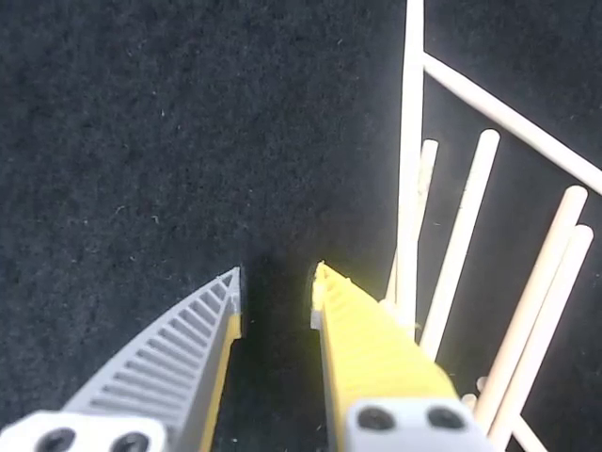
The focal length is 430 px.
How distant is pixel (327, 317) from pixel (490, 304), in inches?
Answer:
2.6 in
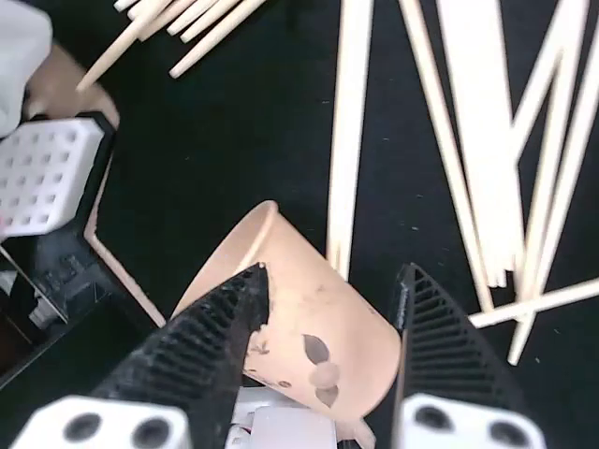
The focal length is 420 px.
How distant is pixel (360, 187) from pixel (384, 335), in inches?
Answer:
2.8 in
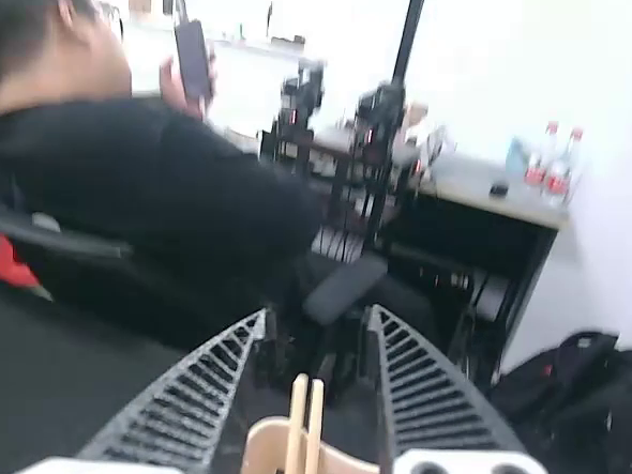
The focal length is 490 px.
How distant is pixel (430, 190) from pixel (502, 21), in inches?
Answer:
18.6 in
